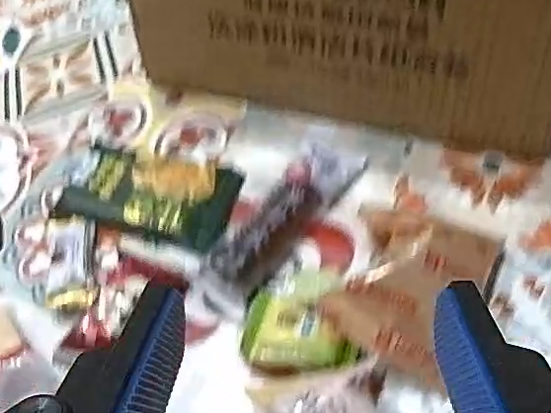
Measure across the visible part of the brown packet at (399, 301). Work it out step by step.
True size ≈ 5.7 cm
Endpoints: (376, 355), (436, 217)
Apparent size = √((436 − 376)² + (355 − 217)²) = 150 px
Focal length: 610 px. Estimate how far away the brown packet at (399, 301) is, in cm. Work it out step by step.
Depth = focal length × true size / apparent size = 610 × 5.7 / 150 = 23.2 cm
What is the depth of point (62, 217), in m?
0.289
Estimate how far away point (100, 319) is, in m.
0.235
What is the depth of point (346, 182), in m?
0.299
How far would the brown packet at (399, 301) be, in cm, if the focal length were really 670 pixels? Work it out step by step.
Depth = focal length × true size / apparent size = 670 × 5.7 / 150 = 25.5 cm
